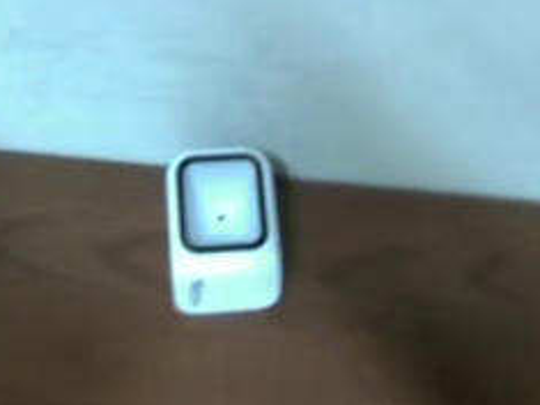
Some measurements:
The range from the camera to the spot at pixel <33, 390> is 0.61 m.
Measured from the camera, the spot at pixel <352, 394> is 0.61 m away.
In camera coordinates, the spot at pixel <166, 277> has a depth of 0.67 m.
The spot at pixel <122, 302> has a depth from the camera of 0.65 m.
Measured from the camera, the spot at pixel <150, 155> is 0.74 m away.
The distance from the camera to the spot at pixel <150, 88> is 0.66 m.
